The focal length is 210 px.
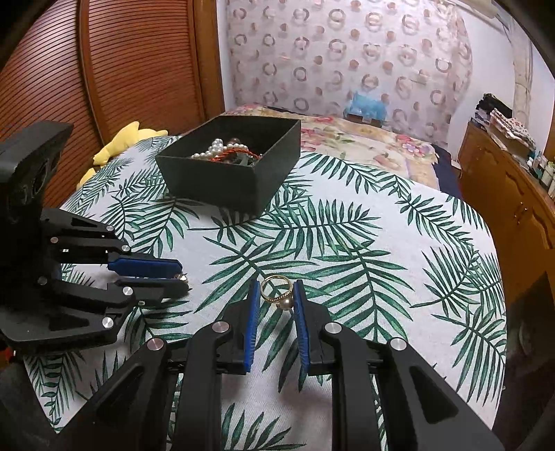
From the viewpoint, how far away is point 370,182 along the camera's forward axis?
0.795 feet

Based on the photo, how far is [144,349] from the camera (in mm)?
60

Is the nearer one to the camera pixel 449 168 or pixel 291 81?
pixel 449 168

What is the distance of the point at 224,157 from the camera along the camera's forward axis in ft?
0.763

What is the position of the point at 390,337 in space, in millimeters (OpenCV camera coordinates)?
(81, 73, 123)

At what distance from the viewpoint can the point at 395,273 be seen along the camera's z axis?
15.8cm

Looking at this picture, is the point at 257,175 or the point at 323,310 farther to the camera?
the point at 257,175

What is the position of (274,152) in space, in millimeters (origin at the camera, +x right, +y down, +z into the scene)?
(-2, -76, 192)

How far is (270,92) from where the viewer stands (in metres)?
1.818

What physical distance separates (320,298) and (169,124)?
1.278 m

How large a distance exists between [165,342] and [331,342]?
6.5 centimetres

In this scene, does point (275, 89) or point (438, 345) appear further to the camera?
point (275, 89)

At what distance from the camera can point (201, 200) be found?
0.733ft

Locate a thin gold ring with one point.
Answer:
[276,289]

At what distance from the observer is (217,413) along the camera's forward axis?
43mm

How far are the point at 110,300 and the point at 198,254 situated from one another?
0.094m

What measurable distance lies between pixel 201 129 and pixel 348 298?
0.266 metres

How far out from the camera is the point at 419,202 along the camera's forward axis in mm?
216
